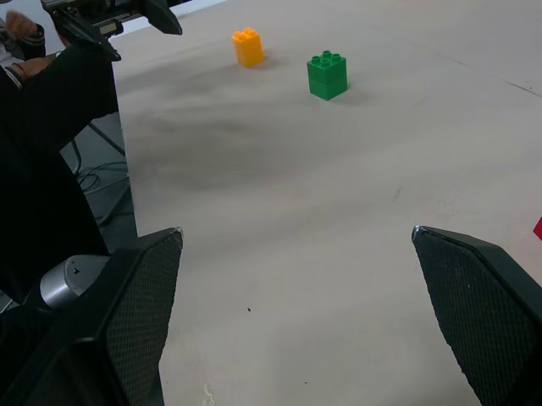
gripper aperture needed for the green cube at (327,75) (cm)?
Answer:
4 cm
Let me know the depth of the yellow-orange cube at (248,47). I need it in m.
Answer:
0.45 m
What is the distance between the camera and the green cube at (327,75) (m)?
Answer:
0.35 m
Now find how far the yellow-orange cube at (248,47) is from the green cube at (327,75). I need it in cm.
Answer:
15 cm
